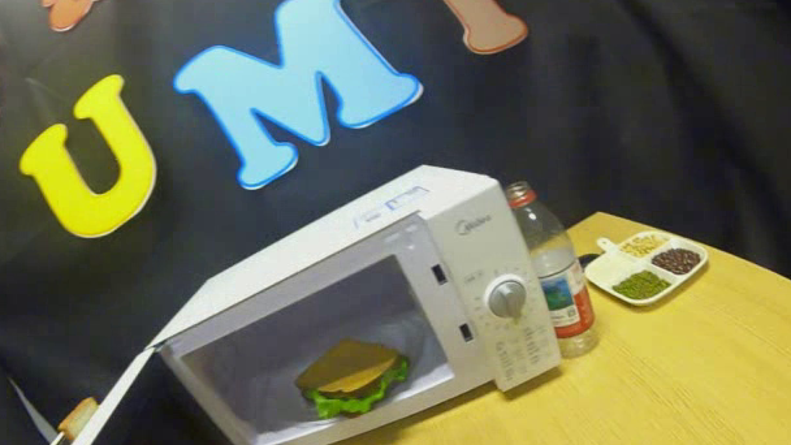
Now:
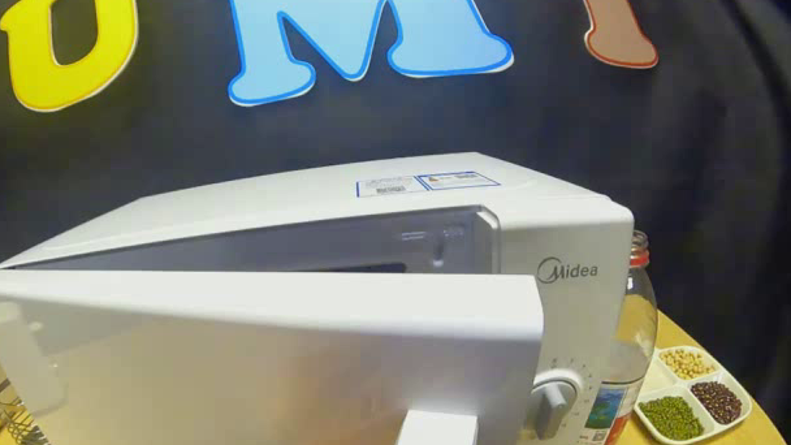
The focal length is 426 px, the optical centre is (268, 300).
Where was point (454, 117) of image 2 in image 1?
[400, 136]
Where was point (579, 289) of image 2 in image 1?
[486, 231]
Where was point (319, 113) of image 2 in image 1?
[309, 175]
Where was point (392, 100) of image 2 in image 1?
[354, 146]
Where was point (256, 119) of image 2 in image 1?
[267, 194]
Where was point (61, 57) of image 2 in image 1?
[95, 188]
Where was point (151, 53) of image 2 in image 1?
[167, 168]
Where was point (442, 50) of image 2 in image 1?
[373, 98]
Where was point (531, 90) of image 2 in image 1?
[444, 106]
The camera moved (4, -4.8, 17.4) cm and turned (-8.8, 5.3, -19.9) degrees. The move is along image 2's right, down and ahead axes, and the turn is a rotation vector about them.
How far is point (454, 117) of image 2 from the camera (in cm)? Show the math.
Match in image 1: (400, 136)
Lens distortion: too large to triangulate
Estimated depth: about 40.9 cm
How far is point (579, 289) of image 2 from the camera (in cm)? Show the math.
Match in image 1: (486, 231)
Lens distortion: too large to triangulate
Estimated depth: about 14.6 cm
